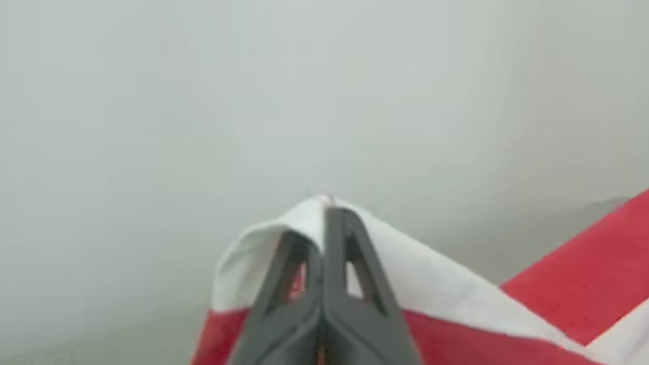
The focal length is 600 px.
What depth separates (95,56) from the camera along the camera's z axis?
0.44m

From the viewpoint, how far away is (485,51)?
25.21 inches

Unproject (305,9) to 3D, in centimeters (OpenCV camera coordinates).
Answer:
(-2.0, -15.5, 52.0)

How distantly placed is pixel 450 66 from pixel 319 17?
0.17 m

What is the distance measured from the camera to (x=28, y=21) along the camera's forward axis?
410 mm

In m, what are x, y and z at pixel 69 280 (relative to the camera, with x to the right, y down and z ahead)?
(-0.221, 0.084, 0.497)

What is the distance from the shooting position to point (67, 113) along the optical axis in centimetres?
44.7

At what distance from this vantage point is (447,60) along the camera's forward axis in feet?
2.04

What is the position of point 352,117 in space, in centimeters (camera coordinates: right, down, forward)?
(2.4, -6.6, 58.8)

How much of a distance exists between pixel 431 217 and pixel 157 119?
346 millimetres

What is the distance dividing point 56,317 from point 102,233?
85mm

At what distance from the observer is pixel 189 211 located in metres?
0.54

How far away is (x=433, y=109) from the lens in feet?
2.08

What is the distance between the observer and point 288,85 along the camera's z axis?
53.9 cm

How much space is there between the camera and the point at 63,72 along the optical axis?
0.44 meters
